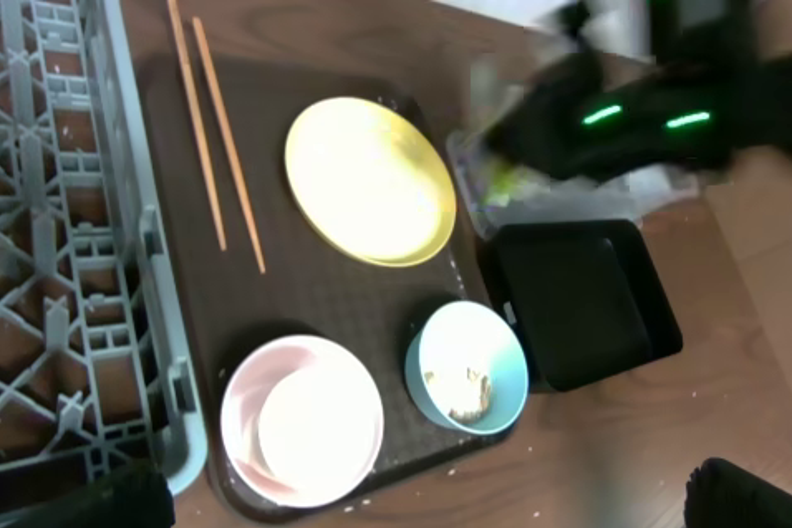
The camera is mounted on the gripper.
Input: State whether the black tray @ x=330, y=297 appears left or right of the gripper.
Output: left
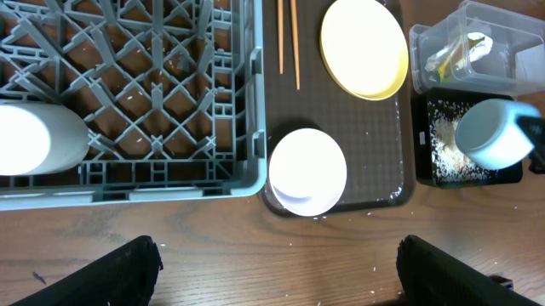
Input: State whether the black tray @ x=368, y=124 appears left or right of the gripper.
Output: right
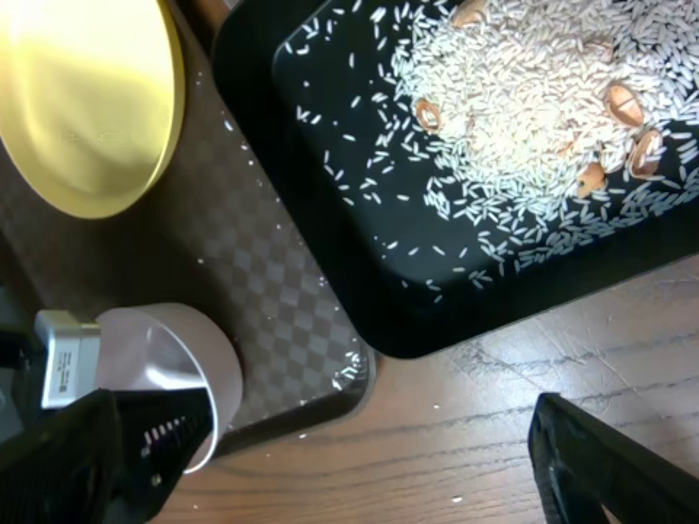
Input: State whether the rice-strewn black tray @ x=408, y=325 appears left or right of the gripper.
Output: right
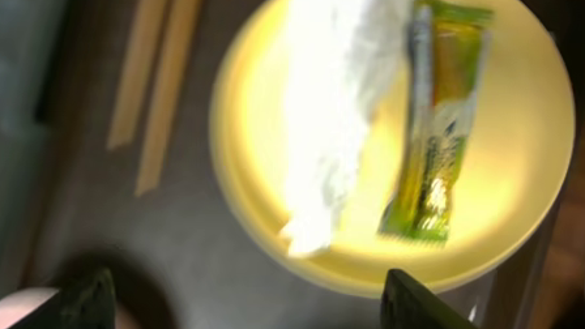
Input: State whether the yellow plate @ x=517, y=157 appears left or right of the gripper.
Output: right
